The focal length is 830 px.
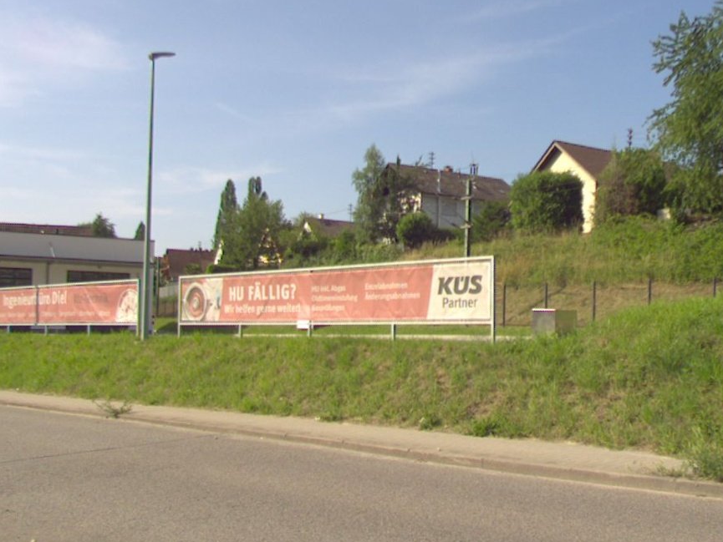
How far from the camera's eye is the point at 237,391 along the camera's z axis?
10959mm

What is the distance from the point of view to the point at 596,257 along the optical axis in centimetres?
4696

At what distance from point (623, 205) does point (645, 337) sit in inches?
1856

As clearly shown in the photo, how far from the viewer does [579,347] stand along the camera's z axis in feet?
33.9

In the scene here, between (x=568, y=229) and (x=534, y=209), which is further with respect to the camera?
(x=534, y=209)

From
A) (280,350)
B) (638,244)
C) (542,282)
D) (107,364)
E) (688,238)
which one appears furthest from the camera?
(638,244)

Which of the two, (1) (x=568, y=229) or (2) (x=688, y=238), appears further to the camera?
(1) (x=568, y=229)

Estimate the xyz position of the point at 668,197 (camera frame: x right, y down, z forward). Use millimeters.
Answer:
(21003, -4890, 56011)

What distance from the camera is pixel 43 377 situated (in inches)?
508

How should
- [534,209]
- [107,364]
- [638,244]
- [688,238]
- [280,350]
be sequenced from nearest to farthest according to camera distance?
[280,350]
[107,364]
[688,238]
[638,244]
[534,209]

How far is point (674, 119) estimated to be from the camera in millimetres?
44586

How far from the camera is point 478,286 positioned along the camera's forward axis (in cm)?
1256

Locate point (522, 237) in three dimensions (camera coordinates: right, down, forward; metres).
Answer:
(11.02, -2.21, 56.31)

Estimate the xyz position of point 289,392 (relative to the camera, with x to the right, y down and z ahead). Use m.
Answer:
(-0.89, 1.50, 10.54)

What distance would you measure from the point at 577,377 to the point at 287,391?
3.66m

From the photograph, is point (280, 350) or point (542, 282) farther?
point (280, 350)

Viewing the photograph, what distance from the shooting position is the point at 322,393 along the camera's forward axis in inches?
412

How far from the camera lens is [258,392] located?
10.7m

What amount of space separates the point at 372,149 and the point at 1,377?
66245mm

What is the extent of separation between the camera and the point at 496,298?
12275 millimetres

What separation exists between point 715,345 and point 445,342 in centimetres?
369

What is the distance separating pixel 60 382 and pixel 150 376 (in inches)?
49.1

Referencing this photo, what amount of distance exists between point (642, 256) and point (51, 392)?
120 feet
